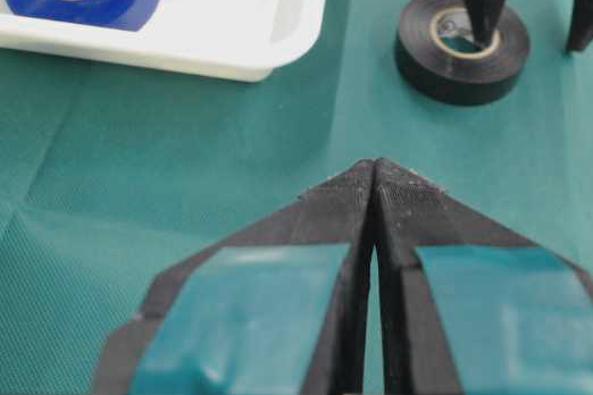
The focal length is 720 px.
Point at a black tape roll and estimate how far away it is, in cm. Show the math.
Location: (470, 75)
Opposite edges: (399, 27), (520, 71)
Apparent span = sqrt((520 - 399)^2 + (71 - 27)^2) = 129 px
Physical span ≈ 5.1 cm
Distance from the camera = focal length * physical span / apparent span = 720 * 5.1 / 129 = 28.5 cm
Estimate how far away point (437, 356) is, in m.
0.071
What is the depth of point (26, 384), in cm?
20.7
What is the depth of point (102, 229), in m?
0.239
